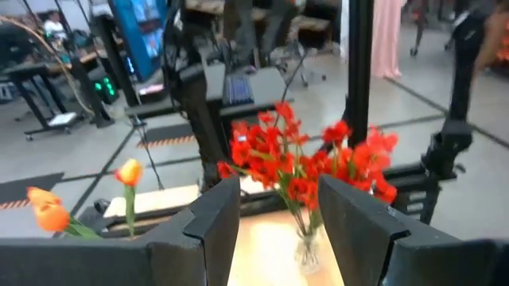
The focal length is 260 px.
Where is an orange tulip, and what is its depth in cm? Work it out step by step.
Pixel: (128, 174)
Endpoints: (121, 182), (140, 164)
Apparent span = sqrt((140 - 121)^2 + (182 - 164)^2) = 26 px
Actual span ≈ 4.1 cm
Depth = focal length * actual span / apparent span = 260 * 4.1 / 26 = 41.0 cm
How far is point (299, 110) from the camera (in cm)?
324.2
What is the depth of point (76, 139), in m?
3.594
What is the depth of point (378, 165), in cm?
27.5
